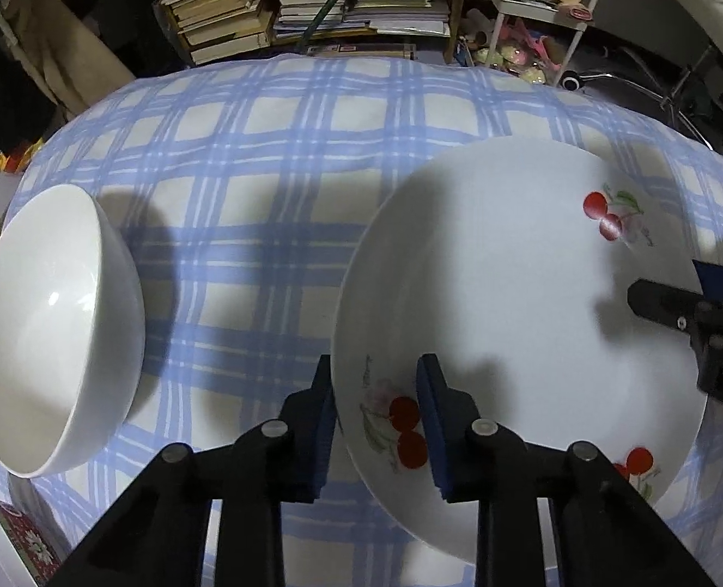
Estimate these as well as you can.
> Is the checked tablecloth near (253, 153) further away from the camera than the cherry-print plate near (520, 306)?
yes
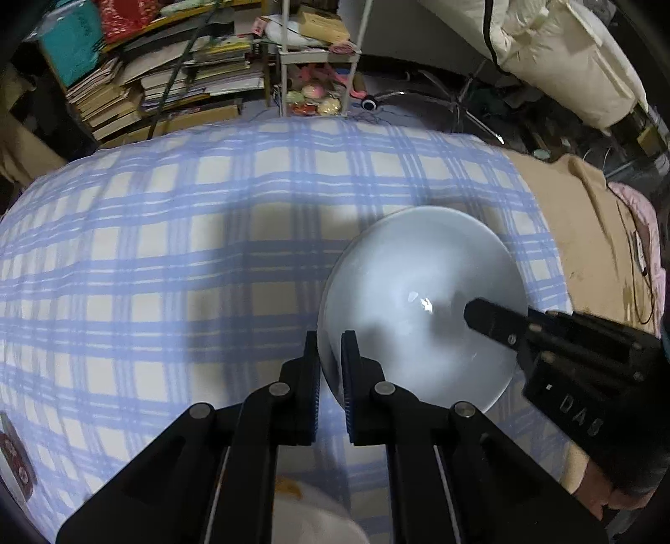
> Is the blue-checked cloth near (168, 260) further away from the camera than pixel (518, 145)?
no
